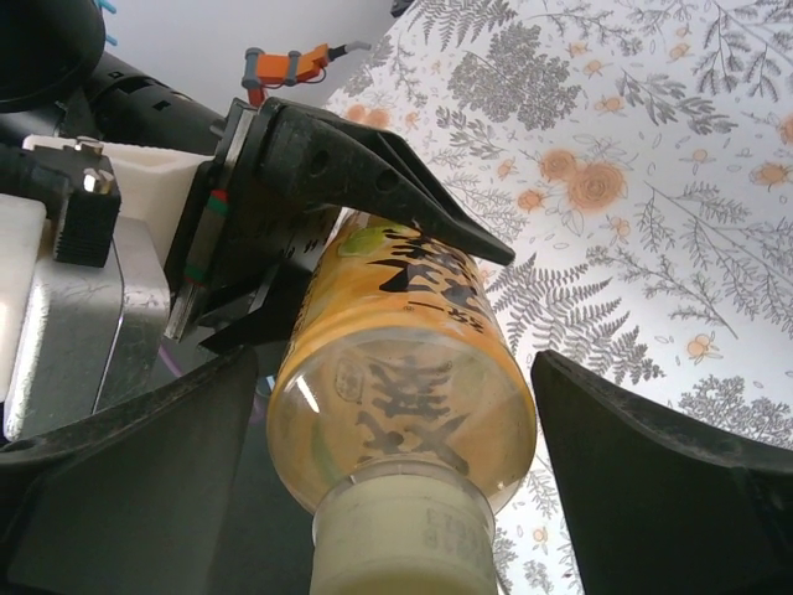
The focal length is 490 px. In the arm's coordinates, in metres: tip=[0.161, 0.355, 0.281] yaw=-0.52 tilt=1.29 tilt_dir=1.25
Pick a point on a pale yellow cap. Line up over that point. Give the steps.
Pale yellow cap: at (398, 533)
Where the gripper would land: (393, 358)
Error right in the picture ≈ 0.037 m
Error up in the picture ≈ -0.042 m
Picture right, in the arm's axes = (cos(yaw), sin(yaw)) = (cos(-0.52), sin(-0.52)) = (0.868, -0.497)
Picture up, in the arm's axes = (-sin(yaw), cos(yaw)) = (0.497, 0.868)
Move = error right * picture right + error up * picture up = 0.037 * (0.868, -0.497) + (-0.042) * (0.497, 0.868) = (0.011, -0.055) m
New position = tip + move = (0.161, 0.355) + (0.011, -0.055) = (0.172, 0.300) m
Length of the move = sqrt(0.011^2 + (-0.055)^2) = 0.056 m
Lined up to begin with (within 0.02 m)? 0.056 >= 0.02, so no
